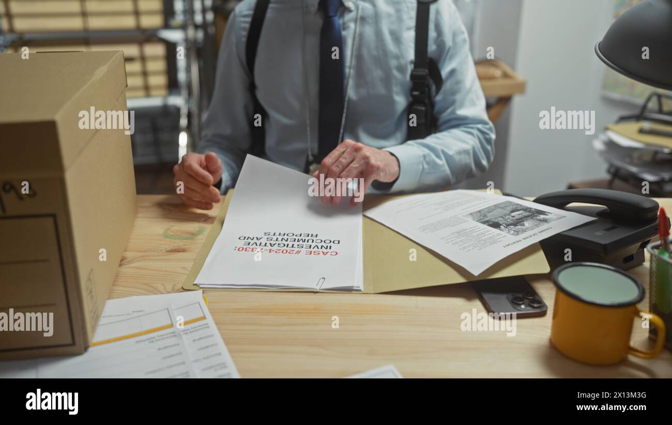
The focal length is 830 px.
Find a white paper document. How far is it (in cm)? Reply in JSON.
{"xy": [473, 224], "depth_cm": 98.0}
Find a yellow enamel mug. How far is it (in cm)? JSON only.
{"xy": [598, 313], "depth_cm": 75.7}
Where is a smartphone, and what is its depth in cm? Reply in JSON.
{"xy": [510, 296], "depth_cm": 87.2}
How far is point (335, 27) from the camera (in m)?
1.310
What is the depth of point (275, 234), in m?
0.989
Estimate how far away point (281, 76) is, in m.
1.354
